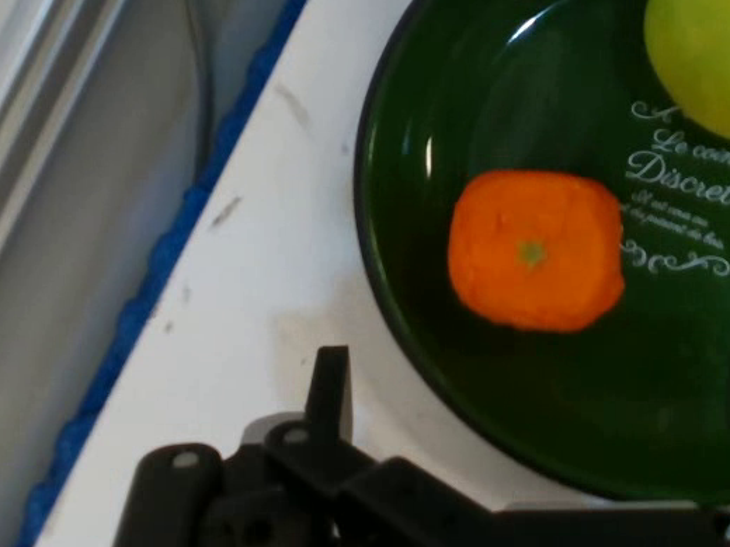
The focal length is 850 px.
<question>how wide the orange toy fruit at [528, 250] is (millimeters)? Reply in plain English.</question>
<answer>That'd be about 57 millimeters.</answer>
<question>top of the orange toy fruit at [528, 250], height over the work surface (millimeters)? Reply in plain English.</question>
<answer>Its top is 51 millimeters up.</answer>
